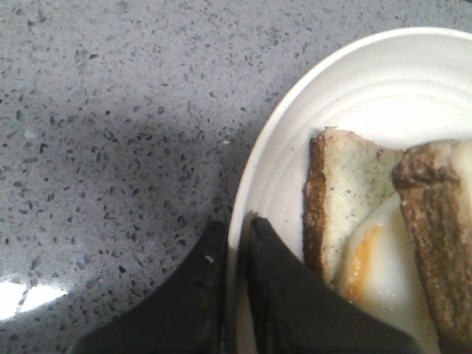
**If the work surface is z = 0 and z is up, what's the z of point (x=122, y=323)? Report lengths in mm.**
61

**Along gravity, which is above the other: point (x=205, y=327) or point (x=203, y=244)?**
point (x=205, y=327)

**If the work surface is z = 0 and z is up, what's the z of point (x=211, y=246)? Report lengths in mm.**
32

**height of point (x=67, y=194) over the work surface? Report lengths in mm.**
0

